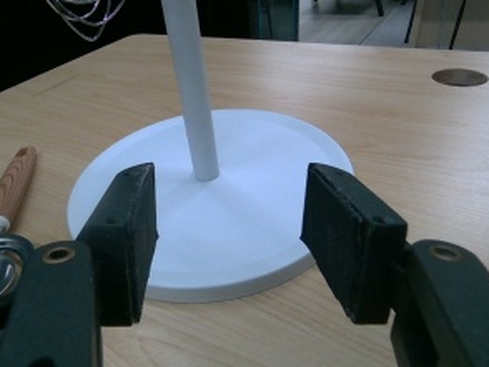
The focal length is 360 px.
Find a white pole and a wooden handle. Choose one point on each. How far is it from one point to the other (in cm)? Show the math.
White pole: pixel (190, 57), depth ~ 21.1 cm
Wooden handle: pixel (12, 188), depth ~ 28.2 cm
Gap in the image plane ~ 16.3 cm
Depth gap = 28.2 - 21.1 = 7.1 cm
Total distance = sqrt(gap in the image plane**2 + depth gap**2) = sqrt(16.3**2 + 7.1**2) = 17.8 cm
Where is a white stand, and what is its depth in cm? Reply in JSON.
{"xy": [232, 251], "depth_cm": 20.8}
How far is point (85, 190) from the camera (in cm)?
27.3
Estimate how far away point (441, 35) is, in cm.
131.0
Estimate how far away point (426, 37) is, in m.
1.342
